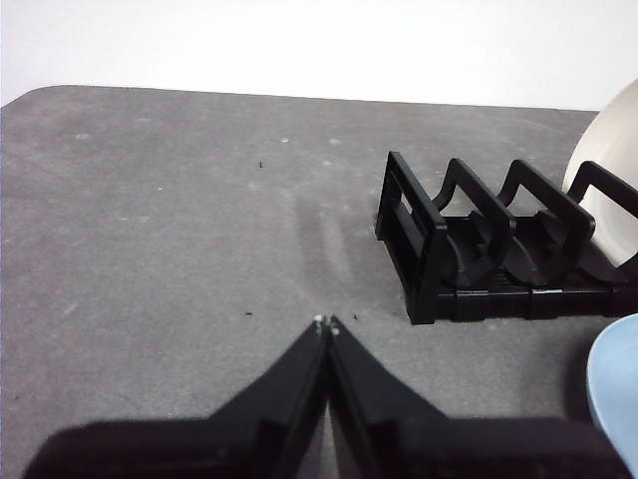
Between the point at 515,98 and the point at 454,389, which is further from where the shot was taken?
the point at 515,98
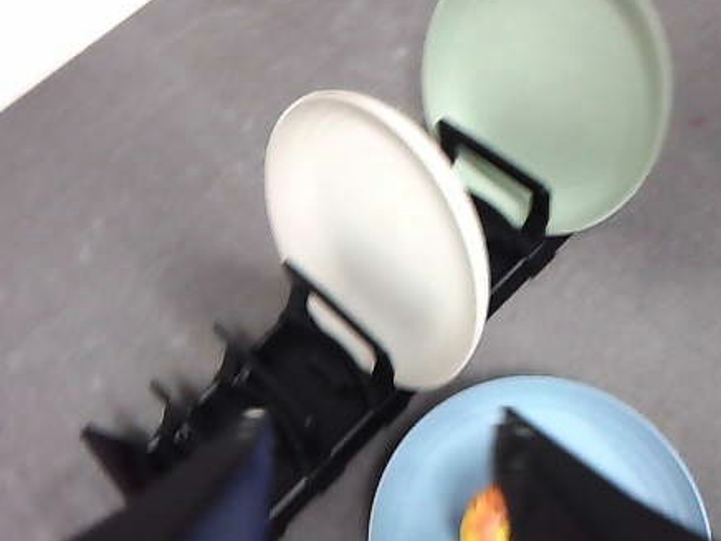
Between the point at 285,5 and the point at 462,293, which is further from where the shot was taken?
the point at 285,5
